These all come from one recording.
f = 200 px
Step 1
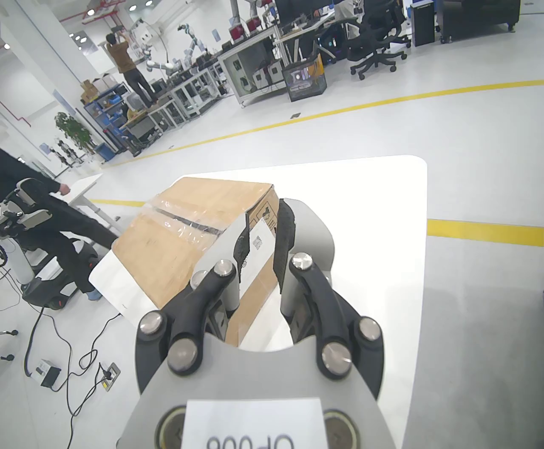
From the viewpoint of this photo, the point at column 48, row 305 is 1.7 m away.
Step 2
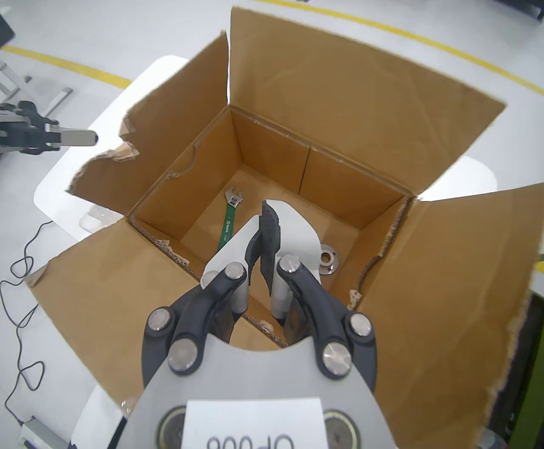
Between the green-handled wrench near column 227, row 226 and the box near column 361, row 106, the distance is 0.3 m.
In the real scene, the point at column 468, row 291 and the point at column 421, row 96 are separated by 0.2 m, point to point.
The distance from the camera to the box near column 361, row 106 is 0.2 m.
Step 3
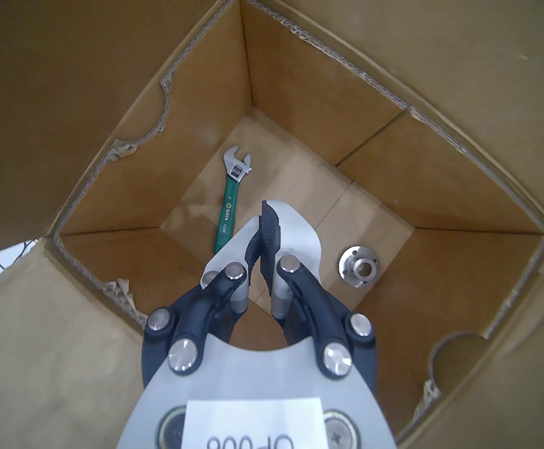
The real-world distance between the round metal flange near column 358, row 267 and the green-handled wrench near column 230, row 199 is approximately 0.2 m.
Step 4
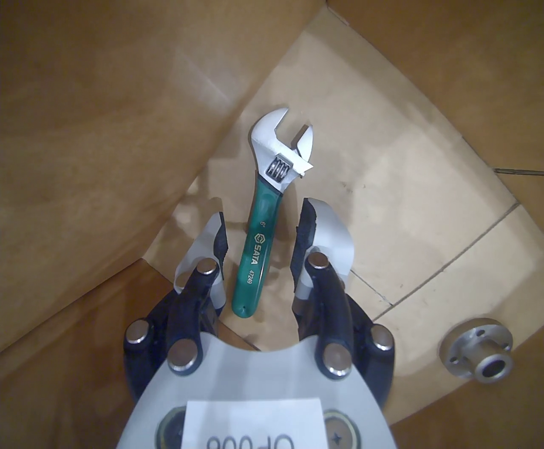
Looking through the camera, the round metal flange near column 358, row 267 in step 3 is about 0.3 m away.
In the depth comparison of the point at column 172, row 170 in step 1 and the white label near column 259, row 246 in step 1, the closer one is the white label near column 259, row 246 in step 1.
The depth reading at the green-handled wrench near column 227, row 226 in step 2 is 0.4 m.
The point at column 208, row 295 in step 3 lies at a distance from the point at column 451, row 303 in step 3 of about 0.2 m.
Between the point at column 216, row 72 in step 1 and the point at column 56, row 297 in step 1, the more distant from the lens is the point at column 216, row 72 in step 1.
